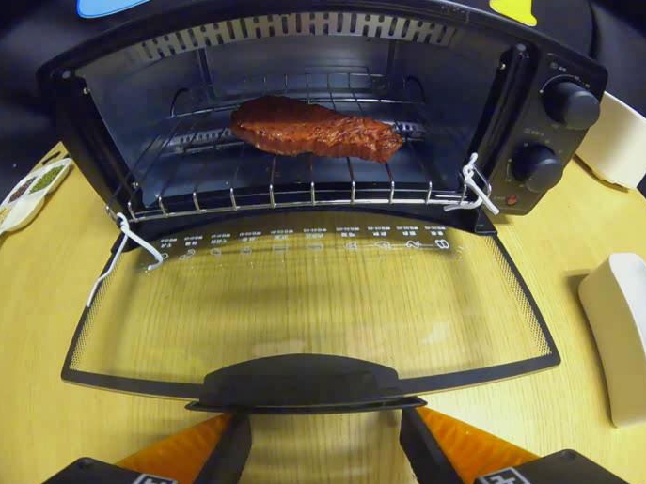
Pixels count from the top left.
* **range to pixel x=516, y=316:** 6.8 in
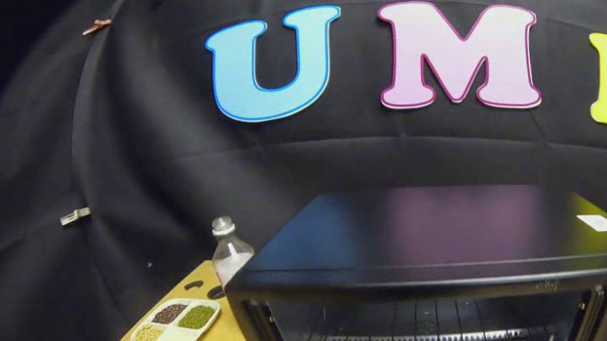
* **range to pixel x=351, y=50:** 25.8 in
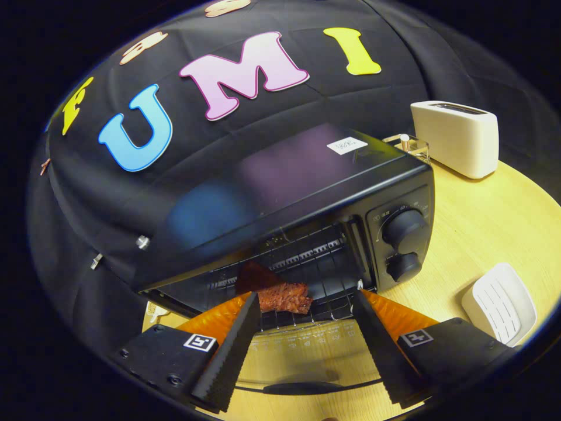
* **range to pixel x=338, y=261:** 10.1 in
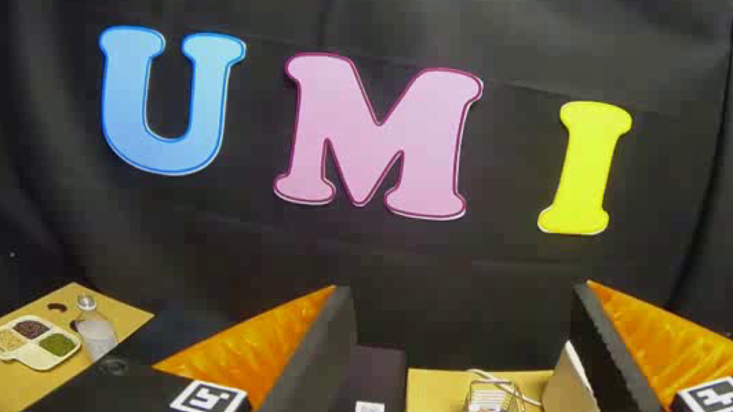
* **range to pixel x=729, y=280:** 30.6 in
